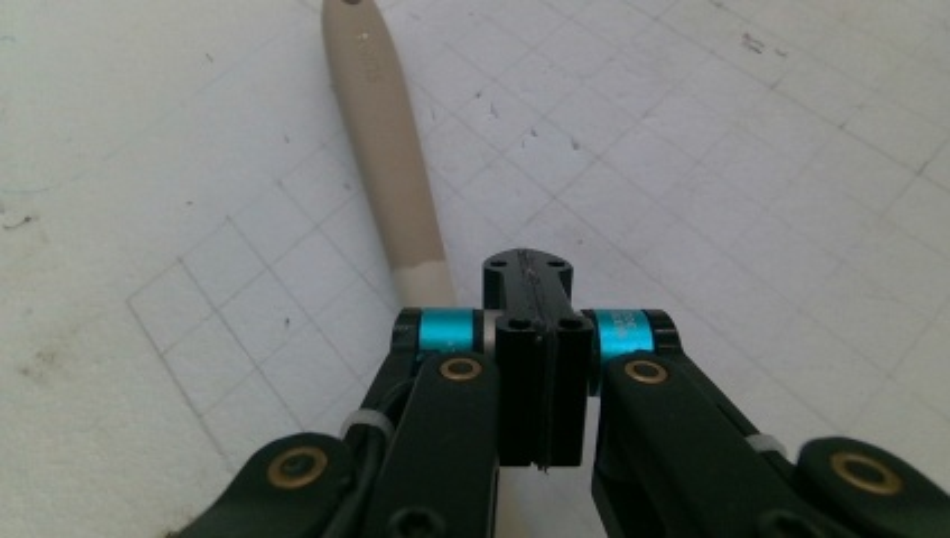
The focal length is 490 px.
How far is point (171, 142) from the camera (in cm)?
17.5
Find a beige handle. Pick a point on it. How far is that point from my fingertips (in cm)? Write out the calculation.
Where the fingertips would meet: at (516, 301), depth ≈ 11.4 cm
Beige handle: at (361, 50), depth ≈ 16.6 cm
Ahead = object depth - fingertip depth = 16.6 - 11.4 = 5.2 cm
Right of the fingertips ≈ -4.9 cm
Down from the fingertips ≈ -8.2 cm
Distance = √(ahead² + right² + down²) = √(5.2² + (-4.9)² + (-8.2)²) = 10.9 cm
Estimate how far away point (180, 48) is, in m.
0.194
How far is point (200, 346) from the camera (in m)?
0.144
